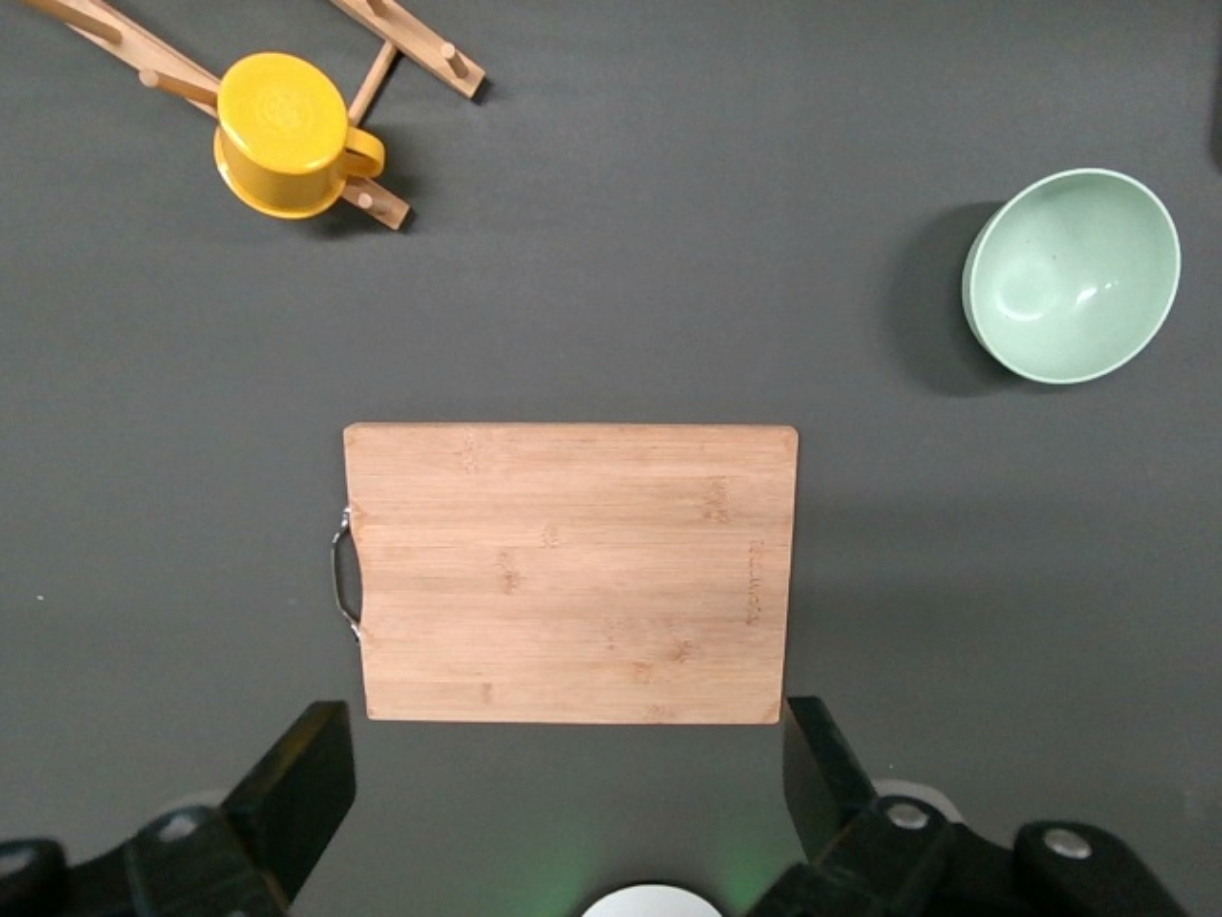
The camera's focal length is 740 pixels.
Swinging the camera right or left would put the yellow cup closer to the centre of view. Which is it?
Left
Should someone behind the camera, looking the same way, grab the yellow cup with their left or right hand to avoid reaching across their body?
Left
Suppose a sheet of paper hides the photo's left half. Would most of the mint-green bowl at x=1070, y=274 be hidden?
No
